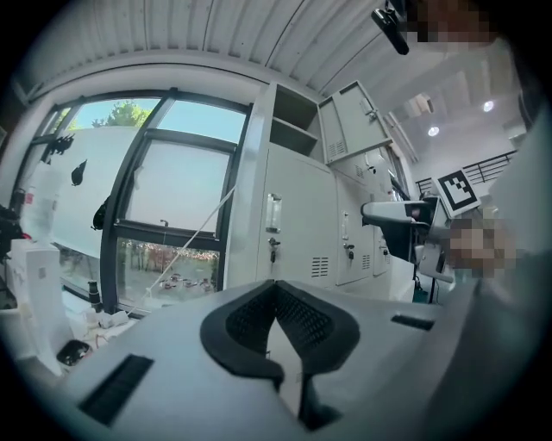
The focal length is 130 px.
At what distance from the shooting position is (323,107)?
21.14 inches

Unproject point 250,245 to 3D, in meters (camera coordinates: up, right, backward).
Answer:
(-0.064, -0.059, -0.308)

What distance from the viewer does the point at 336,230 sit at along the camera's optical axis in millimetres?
443

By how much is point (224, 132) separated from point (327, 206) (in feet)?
4.118

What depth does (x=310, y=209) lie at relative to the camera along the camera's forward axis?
40.4cm

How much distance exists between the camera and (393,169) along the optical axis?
11.099 feet

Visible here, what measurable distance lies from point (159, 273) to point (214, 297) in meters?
1.086

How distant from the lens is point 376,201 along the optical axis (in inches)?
24.67

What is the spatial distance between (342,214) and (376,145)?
26.7 cm

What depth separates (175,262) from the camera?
792 mm

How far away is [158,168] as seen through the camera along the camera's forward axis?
0.807m

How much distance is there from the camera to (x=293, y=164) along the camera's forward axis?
0.405 m

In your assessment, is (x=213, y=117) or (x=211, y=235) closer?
(x=211, y=235)

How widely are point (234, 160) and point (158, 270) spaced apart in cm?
106.1

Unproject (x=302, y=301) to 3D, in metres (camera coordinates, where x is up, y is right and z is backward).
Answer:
(-0.053, 0.017, -0.075)

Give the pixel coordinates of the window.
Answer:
(172, 214)

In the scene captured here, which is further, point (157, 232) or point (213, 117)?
point (213, 117)

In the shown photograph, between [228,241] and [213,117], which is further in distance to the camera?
[213,117]
